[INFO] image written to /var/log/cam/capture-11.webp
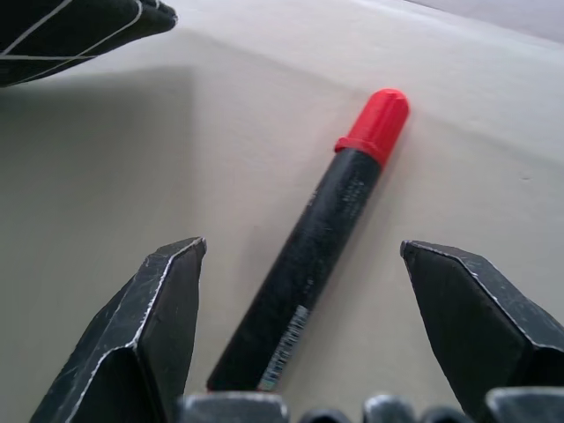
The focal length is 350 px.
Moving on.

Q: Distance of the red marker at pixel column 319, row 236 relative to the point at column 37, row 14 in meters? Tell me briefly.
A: That's roughly 0.117 m.
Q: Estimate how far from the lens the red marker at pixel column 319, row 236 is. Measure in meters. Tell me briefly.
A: The camera is 0.114 m from the red marker at pixel column 319, row 236.
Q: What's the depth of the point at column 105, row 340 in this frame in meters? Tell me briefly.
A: I'd estimate 0.058 m.
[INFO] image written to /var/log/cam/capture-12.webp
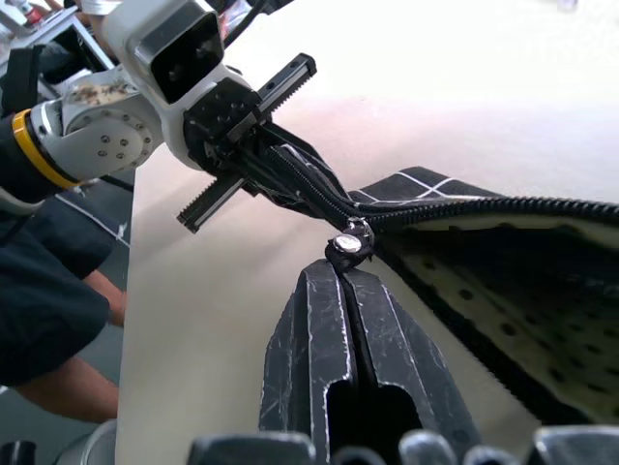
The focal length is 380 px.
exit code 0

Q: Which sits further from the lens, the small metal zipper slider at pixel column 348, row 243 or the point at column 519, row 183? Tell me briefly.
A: The farther one is the point at column 519, row 183.
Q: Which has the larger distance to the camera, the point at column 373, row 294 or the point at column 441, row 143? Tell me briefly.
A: It's the point at column 441, row 143.
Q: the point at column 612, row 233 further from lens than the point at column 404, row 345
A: yes
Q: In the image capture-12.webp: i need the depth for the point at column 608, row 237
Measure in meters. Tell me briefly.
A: Its depth is about 0.087 m.
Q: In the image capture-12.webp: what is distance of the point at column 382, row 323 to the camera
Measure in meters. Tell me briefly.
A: The depth is 0.068 m.
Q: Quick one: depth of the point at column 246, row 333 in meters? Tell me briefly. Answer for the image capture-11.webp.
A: It's about 0.105 m away.
